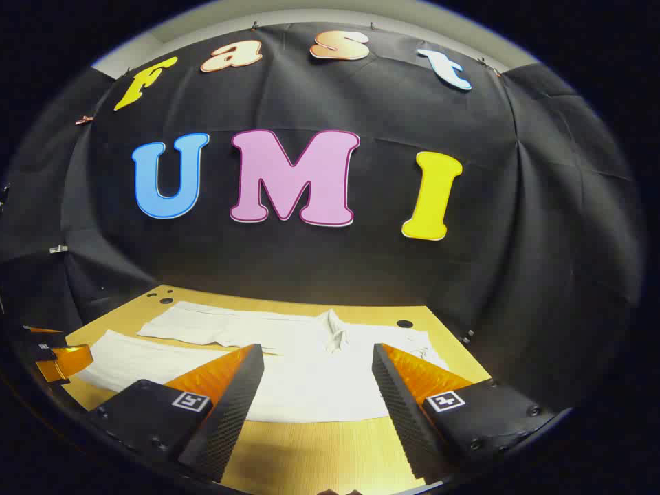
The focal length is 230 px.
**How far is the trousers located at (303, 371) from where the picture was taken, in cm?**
It's 40.1 centimetres away.

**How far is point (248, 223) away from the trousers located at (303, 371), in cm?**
Around 45.7 centimetres.

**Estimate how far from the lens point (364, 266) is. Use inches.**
It's 26.0 inches away.

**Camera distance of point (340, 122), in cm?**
48.0 centimetres or so.

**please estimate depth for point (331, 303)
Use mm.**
725 millimetres, roughly.

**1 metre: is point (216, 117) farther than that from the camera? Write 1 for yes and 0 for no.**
0

